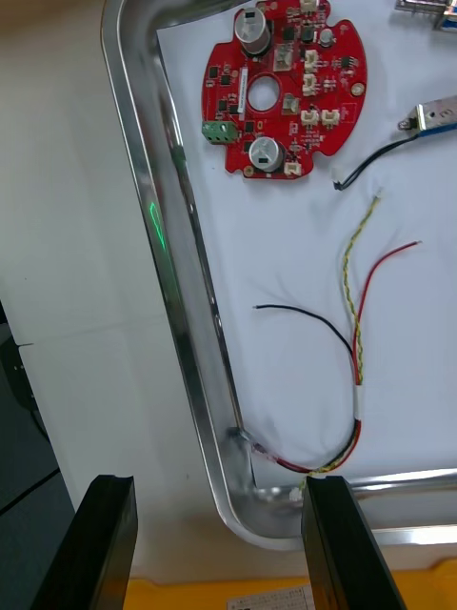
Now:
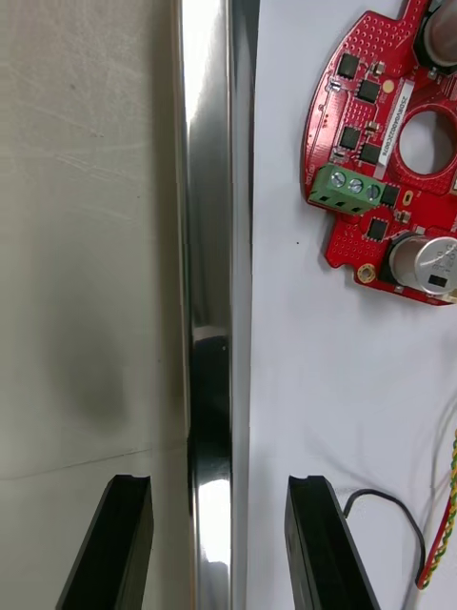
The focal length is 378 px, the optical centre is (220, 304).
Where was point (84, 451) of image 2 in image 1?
out of view
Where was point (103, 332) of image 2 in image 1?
out of view
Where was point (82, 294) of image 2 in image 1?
out of view
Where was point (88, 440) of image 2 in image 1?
out of view
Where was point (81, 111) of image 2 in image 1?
out of view
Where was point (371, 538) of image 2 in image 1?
out of view
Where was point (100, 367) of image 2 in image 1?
out of view
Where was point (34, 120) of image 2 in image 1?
out of view
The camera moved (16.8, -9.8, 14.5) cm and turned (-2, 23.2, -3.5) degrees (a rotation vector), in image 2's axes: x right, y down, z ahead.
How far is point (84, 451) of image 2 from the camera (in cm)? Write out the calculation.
Same point in image 1: out of view, so can't triangulate
Estimated depth ≈ 12.0 cm
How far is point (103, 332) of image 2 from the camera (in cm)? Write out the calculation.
Same point in image 1: out of view, so can't triangulate
Estimated depth ≈ 11.2 cm
